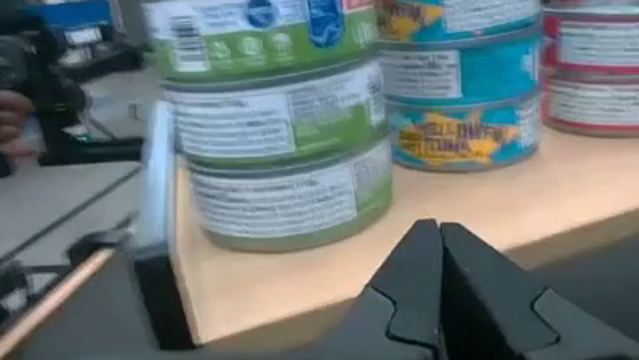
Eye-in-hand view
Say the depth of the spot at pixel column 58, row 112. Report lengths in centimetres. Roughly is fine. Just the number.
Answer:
88
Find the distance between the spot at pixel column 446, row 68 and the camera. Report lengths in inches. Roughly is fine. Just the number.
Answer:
9
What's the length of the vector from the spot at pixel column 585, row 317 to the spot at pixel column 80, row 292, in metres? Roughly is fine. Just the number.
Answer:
0.51
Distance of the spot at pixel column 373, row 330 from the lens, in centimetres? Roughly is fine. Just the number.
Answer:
6
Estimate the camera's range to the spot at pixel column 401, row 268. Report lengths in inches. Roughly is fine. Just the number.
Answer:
3
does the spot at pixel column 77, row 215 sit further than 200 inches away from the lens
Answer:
Nope
